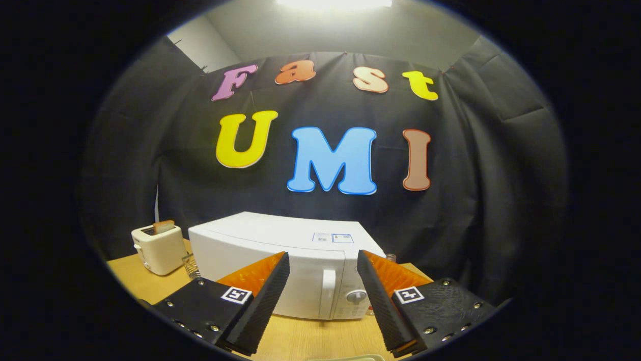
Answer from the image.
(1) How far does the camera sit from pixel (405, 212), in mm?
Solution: 603 mm, roughly.
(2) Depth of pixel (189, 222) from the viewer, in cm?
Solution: It's roughly 63 cm from the lens.
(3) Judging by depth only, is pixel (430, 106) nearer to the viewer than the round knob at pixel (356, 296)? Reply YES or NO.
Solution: NO.
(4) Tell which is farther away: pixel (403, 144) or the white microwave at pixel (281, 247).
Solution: The farther one is pixel (403, 144).
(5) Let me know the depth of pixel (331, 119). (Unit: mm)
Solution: It's 646 mm away.
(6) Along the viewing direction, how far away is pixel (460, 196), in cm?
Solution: Estimated at 58 cm.
